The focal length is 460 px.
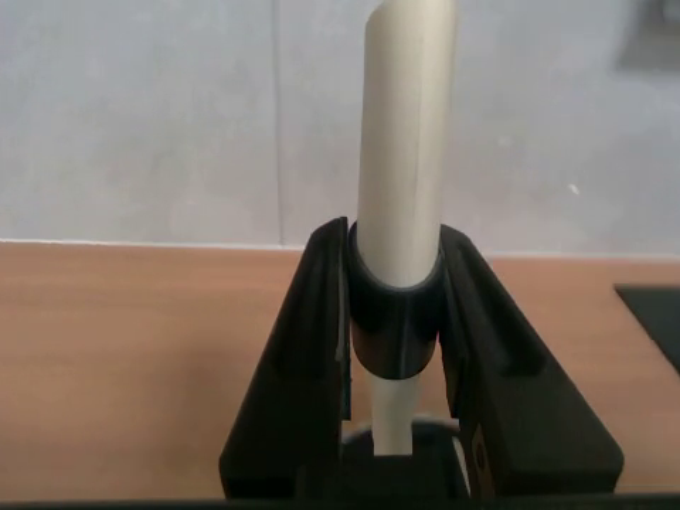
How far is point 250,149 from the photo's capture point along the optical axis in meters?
0.653

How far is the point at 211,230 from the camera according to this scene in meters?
0.733

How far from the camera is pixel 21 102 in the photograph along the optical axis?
0.601 metres

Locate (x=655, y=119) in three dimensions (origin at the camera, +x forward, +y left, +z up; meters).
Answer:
(0.649, -0.461, 0.198)

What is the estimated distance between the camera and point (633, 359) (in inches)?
23.74

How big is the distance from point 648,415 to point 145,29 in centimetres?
75.7

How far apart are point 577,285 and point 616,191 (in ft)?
0.550

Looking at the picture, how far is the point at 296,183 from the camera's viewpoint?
2.266 feet

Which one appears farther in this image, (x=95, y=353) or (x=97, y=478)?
(x=95, y=353)

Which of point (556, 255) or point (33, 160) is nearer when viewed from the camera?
point (33, 160)

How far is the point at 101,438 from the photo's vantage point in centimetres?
43.8

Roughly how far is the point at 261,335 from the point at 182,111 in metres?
0.313

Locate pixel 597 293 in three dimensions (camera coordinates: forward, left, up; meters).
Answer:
(0.707, -0.408, -0.062)

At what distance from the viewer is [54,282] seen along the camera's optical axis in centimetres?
60.1

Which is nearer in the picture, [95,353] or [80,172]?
[95,353]

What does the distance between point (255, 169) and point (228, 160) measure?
0.039 meters

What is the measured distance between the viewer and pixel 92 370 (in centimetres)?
49.8
